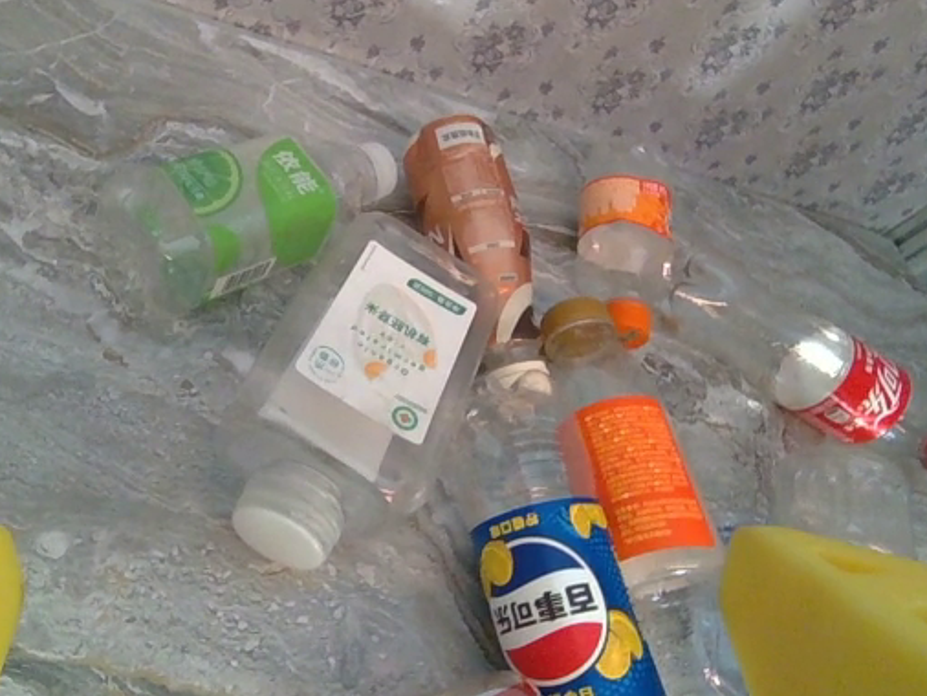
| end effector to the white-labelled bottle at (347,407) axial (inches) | 6.7 |
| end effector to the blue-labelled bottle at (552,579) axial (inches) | 5.3 |
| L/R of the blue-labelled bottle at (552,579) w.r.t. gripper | right |
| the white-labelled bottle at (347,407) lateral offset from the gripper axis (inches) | 0.3 left |
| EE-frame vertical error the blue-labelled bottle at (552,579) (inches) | 5.7 down |
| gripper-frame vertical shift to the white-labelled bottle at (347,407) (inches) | 3.5 down |
